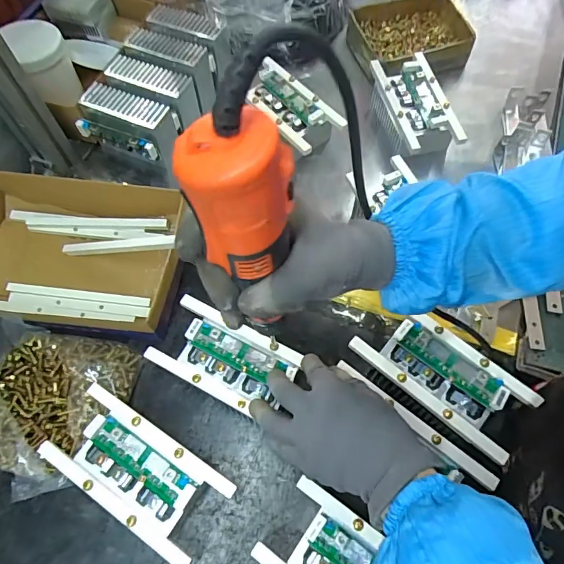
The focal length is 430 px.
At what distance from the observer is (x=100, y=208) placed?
56.0 cm

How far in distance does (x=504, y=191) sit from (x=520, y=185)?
12mm

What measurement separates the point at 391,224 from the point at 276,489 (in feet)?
0.994

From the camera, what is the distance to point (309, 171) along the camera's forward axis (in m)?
0.649

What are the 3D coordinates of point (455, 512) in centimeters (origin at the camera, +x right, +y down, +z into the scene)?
(11.4, 15.1, 28.3)

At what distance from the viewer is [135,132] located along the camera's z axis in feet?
1.893

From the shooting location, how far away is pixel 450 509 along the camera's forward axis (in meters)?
0.286

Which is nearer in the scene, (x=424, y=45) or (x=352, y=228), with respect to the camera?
(x=352, y=228)

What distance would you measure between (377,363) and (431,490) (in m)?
0.163

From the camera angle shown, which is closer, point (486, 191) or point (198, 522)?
point (486, 191)

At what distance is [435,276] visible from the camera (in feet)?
0.976

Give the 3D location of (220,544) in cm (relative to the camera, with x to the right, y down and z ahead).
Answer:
(-6.2, 26.3, 43.3)

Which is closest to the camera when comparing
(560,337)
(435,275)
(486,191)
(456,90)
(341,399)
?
(435,275)

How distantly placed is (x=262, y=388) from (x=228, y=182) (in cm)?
30.8

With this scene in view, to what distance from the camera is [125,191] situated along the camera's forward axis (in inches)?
20.90

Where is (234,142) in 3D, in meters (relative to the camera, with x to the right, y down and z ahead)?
(-0.019, -0.055, 0.170)

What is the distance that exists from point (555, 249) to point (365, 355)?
21.0 centimetres

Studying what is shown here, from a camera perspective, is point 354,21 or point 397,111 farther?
point 354,21

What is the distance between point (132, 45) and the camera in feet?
2.053

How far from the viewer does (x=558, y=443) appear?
0.350 metres

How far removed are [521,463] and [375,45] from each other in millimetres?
652

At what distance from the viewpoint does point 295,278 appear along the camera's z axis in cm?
25.0

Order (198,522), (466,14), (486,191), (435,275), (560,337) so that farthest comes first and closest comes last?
(466,14)
(560,337)
(198,522)
(486,191)
(435,275)
